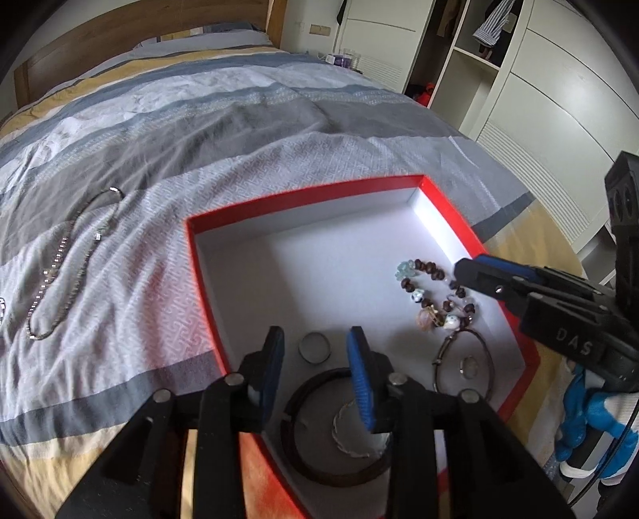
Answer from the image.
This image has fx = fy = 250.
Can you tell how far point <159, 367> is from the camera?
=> I'd estimate 11.4 cm.
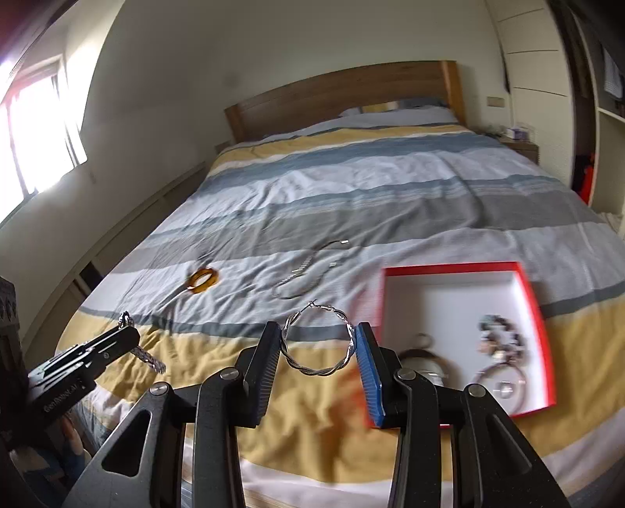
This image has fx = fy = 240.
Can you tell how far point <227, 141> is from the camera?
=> I'd estimate 184.8 cm.
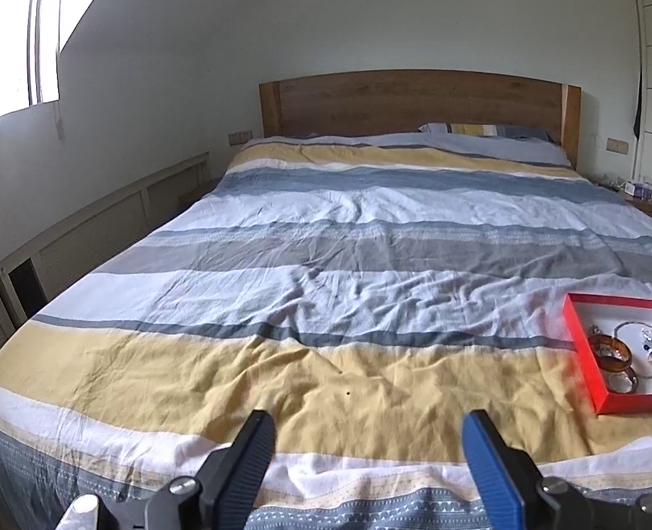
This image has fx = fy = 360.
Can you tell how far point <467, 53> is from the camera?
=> I'd estimate 165.5 cm.
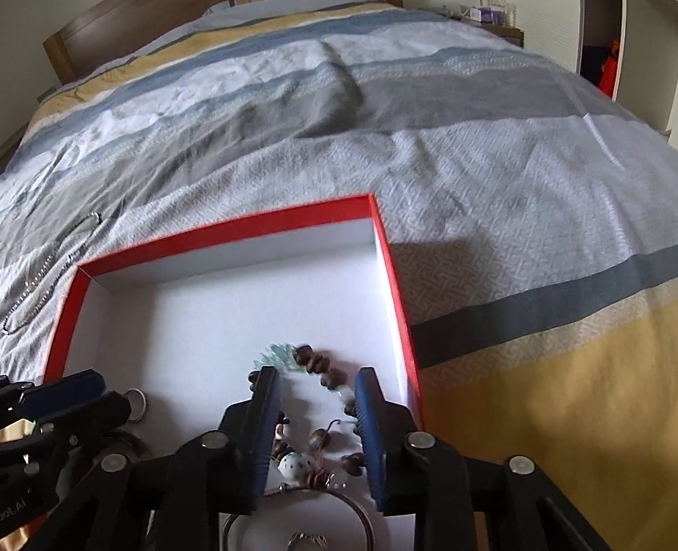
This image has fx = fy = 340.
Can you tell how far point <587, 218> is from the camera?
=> I'd estimate 17.9 cm.
